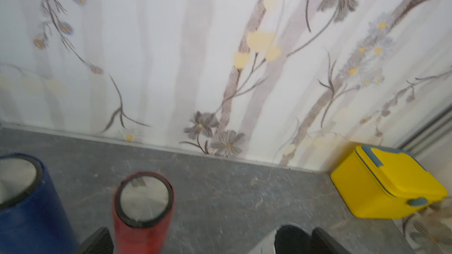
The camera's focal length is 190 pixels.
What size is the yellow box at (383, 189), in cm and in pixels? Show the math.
Actual span ≈ 25.3 cm
Opposite edges: (357, 217), (414, 158)
Span in pixels = √((414 − 357)² + (217 − 158)²) = 82 px
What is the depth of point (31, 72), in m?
0.397
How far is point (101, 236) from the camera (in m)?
0.085
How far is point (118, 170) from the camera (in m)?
0.452
